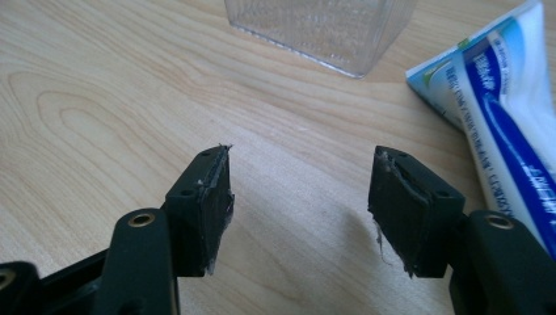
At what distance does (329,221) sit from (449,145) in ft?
0.23

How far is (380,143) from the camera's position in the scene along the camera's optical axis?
0.445ft

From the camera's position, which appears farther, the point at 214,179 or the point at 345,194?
the point at 345,194

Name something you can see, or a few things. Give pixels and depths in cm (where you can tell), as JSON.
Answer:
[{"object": "clear plastic box", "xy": [320, 25]}, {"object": "toothpaste tube", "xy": [508, 118], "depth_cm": 9.8}]

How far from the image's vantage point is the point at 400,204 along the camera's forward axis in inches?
3.07

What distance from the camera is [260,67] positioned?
166mm

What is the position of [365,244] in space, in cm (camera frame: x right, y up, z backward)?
(3.4, -3.4, -11.0)

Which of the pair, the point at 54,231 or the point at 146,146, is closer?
the point at 54,231

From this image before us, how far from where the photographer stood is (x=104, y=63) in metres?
0.17

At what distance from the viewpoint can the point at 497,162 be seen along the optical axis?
0.09 m

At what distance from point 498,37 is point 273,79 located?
10.4 cm

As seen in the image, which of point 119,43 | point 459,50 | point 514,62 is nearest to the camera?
point 514,62

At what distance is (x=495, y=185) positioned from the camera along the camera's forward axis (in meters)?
0.09

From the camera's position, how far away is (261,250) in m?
0.11

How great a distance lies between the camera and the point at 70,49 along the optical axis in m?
0.18

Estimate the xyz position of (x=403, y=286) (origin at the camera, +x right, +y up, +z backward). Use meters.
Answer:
(0.045, -0.047, -0.102)

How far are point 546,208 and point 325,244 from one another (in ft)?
0.22

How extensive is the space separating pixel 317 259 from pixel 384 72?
0.11 meters
